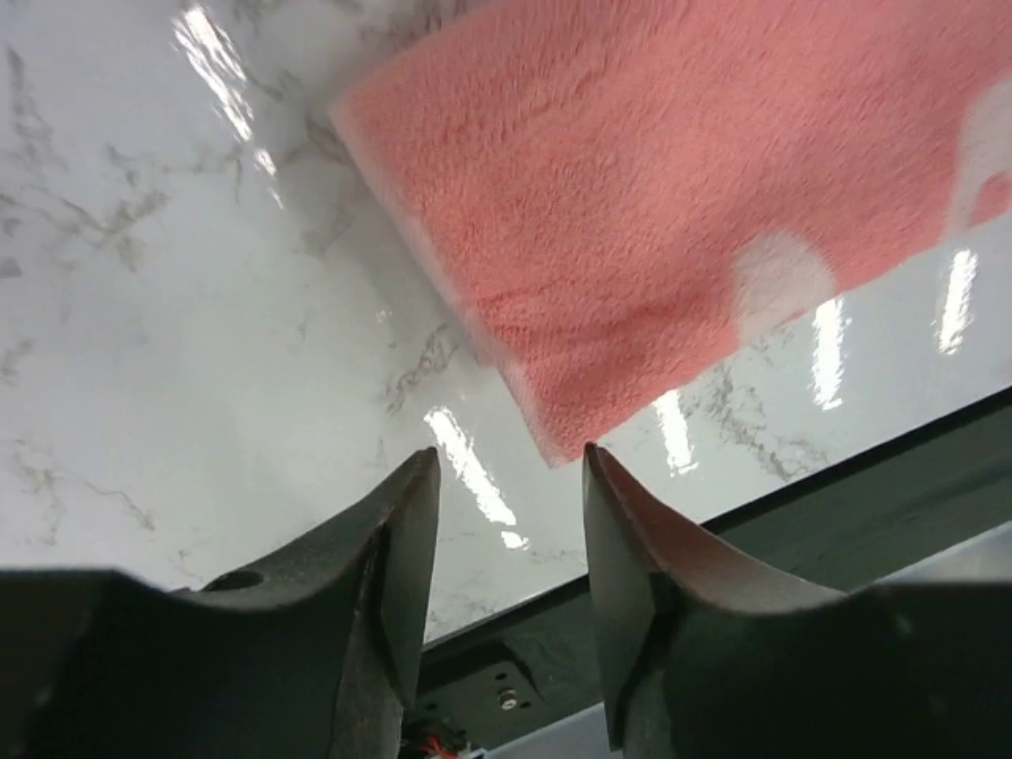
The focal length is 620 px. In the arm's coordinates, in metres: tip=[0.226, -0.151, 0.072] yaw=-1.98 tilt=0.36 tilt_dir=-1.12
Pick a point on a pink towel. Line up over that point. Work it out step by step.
Pink towel: pixel (630, 182)
Spot straight below the gripper: (460, 324)
Offset right in the image ≈ 0.042 m
Offset up in the image ≈ 0.052 m
Image right, in the arm's axes = (cos(yaw), sin(yaw)) = (cos(-1.98), sin(-1.98)) = (-0.398, -0.917)
Image up, in the arm's axes = (-sin(yaw), cos(yaw)) = (0.917, -0.398)
Move = offset right * image right + offset up * image up = 0.042 * (-0.398, -0.917) + 0.052 * (0.917, -0.398) = (0.031, -0.059) m
Target = tip + move = (0.226, -0.151) + (0.031, -0.059) = (0.257, -0.210) m
Distance to move = sqrt(0.031^2 + (-0.059)^2) = 0.067 m
Lined up already (within 0.02 m)? 0.067 >= 0.02, so no
